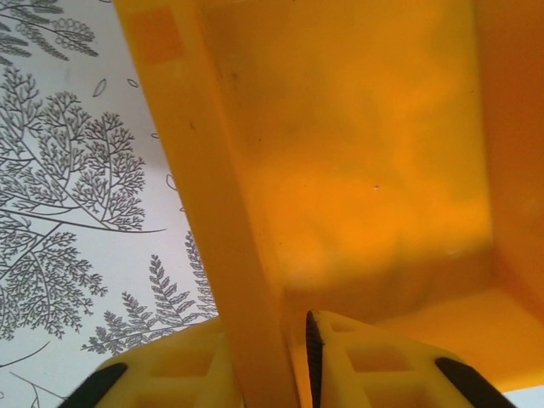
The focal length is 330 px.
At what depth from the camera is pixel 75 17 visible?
112 millimetres

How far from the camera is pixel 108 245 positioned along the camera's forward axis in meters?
0.133

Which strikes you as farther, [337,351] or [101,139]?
[101,139]

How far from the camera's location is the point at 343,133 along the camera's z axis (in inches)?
5.14

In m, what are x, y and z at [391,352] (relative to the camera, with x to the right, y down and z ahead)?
(0.025, 0.031, 0.069)

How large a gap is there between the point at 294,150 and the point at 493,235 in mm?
99

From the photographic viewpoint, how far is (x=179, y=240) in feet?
0.445

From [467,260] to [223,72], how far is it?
0.133 metres

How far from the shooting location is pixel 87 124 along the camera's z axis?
12.1 centimetres

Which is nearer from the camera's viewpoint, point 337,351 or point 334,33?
point 337,351

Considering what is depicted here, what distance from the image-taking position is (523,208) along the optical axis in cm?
13.0

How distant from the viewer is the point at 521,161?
0.124 metres

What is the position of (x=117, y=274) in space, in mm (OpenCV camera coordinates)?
(-65, 29, 136)

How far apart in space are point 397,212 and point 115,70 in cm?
12.4

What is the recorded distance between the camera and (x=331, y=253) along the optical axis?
0.143 metres

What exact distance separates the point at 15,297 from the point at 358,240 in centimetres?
14.4

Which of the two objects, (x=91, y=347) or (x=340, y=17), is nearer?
(x=340, y=17)
